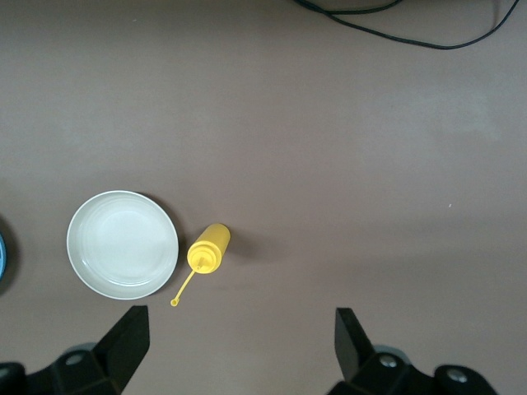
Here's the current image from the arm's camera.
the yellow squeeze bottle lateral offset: left 6.5 centimetres
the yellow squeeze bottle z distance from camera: 43.6 centimetres
